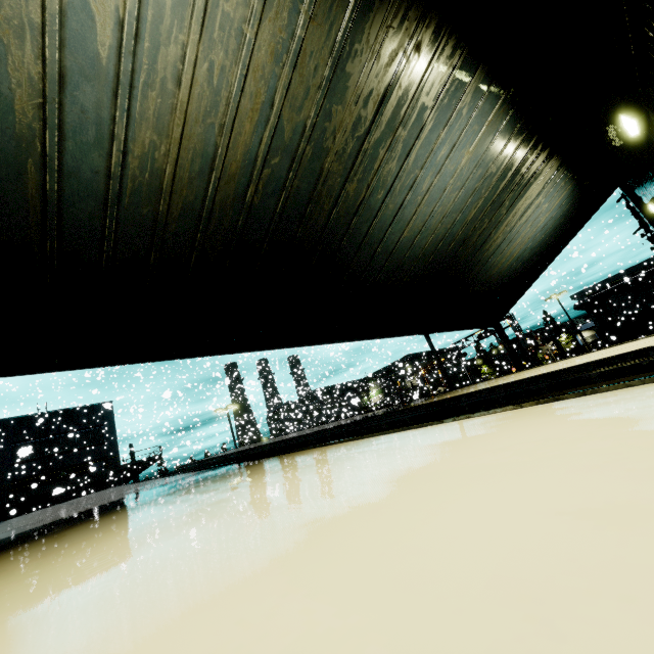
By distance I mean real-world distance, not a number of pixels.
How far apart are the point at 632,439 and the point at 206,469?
5186 millimetres

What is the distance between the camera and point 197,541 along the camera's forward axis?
3.43ft

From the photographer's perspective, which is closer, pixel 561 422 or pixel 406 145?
pixel 561 422

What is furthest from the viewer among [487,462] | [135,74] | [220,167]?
[220,167]

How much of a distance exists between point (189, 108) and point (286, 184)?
1.40 m

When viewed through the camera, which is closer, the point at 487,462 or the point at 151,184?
the point at 487,462

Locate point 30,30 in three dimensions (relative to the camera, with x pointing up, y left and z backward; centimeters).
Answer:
(216, 216, -238)

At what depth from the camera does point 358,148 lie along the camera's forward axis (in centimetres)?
455

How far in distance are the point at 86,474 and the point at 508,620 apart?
3795 cm

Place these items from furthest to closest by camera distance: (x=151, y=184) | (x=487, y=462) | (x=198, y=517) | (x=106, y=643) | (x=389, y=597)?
(x=151, y=184) > (x=198, y=517) > (x=487, y=462) > (x=106, y=643) > (x=389, y=597)

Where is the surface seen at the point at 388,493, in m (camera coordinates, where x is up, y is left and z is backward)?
(-0.48, -0.18, -0.95)

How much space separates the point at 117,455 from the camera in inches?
1312

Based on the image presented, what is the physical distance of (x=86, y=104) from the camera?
2789mm

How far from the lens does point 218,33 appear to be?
2949mm

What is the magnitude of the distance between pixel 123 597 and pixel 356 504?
59 cm

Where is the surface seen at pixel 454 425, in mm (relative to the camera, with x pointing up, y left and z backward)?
(-563, -726, -1866)

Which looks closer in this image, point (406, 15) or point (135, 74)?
point (135, 74)

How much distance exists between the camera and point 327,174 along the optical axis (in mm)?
4547

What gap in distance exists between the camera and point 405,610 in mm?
417

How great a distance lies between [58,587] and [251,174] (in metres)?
3.98

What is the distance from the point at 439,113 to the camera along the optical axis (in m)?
4.93

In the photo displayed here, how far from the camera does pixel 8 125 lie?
262 cm

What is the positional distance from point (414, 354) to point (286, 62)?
77.0 meters
